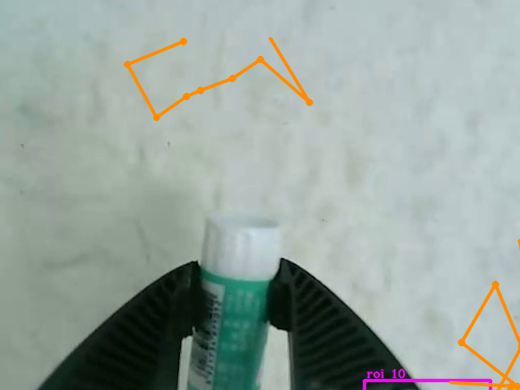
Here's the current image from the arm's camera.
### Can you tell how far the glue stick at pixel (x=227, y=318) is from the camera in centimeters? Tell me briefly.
Along the camera's viewing axis, the glue stick at pixel (x=227, y=318) is 12.2 cm out.

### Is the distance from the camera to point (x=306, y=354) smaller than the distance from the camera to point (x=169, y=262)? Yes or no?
Yes

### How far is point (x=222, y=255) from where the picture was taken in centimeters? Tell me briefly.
From where the picture was taken, point (x=222, y=255) is about 12.4 cm away.

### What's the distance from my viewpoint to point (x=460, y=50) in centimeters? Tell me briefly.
From where the picture was taken, point (x=460, y=50) is about 22.4 cm away.

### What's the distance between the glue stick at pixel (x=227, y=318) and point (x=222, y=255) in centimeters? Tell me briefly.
As the crow flies, the glue stick at pixel (x=227, y=318) to point (x=222, y=255) is 1.7 cm.

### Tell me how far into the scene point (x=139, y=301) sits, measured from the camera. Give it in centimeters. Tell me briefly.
Seen from the camera, point (x=139, y=301) lies at a depth of 11.4 cm.

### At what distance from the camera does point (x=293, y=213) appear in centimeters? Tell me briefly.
Point (x=293, y=213) lies at roughly 20.3 cm from the camera.

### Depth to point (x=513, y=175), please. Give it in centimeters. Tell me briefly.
The camera is separated from point (x=513, y=175) by 20.8 cm.

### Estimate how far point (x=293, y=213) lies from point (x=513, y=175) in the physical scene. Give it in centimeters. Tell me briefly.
A string stretched from point (x=513, y=175) to point (x=293, y=213) would measure 9.8 cm.

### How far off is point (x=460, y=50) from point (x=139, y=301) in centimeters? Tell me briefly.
Straight-line distance, point (x=139, y=301) to point (x=460, y=50): 19.1 cm.

